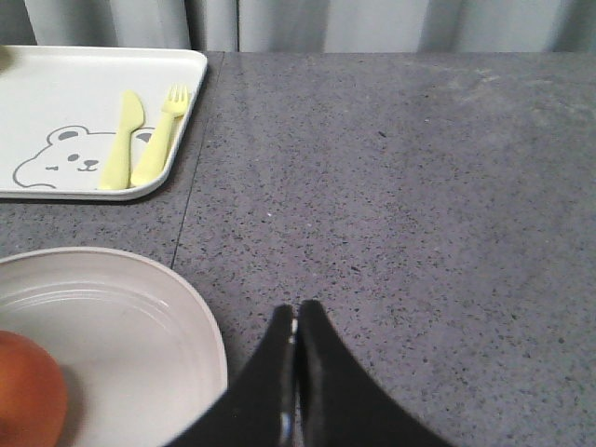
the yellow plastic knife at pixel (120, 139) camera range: 0.41 meters.
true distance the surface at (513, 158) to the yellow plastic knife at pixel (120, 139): 0.35 meters.
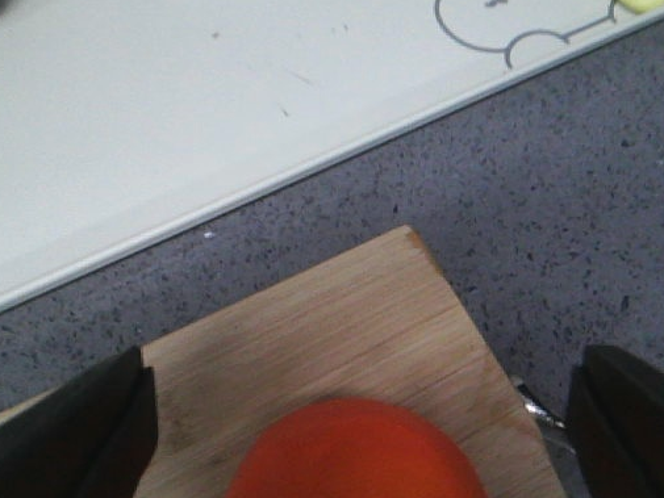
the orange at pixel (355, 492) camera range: 0.14 meters.
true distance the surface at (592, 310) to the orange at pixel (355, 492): 0.13 meters.
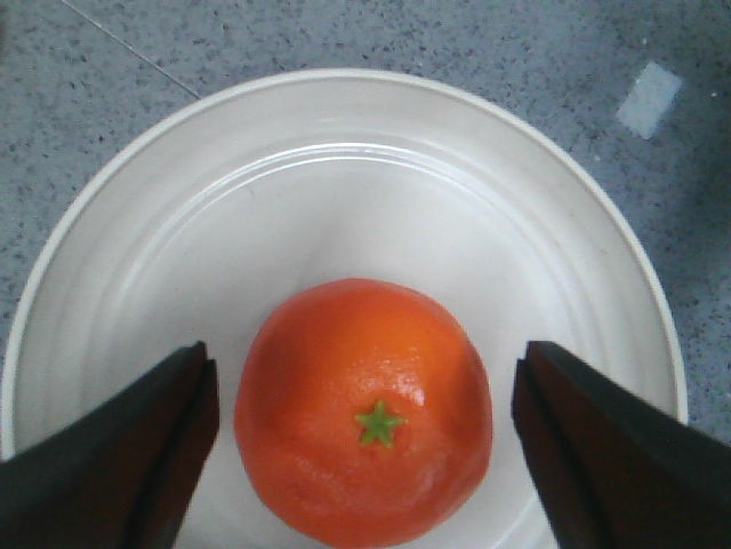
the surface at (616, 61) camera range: 0.24 meters.
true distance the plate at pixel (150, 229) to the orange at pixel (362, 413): 0.10 meters.
